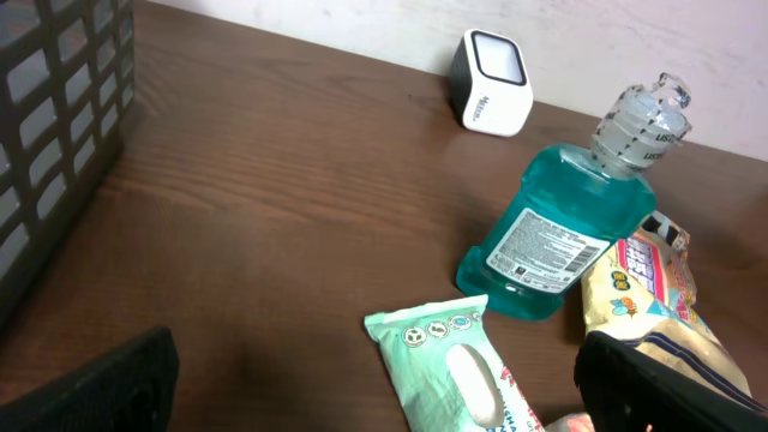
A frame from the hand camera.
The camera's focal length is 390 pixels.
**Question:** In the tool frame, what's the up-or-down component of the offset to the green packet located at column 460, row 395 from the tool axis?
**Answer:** 10.1 centimeters down

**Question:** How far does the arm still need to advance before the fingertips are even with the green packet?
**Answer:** 7.0 centimeters

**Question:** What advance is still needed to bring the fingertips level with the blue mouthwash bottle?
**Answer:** 13.2 centimeters

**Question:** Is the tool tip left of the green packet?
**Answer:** yes

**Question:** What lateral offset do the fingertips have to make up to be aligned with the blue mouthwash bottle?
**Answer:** 11.2 centimeters right

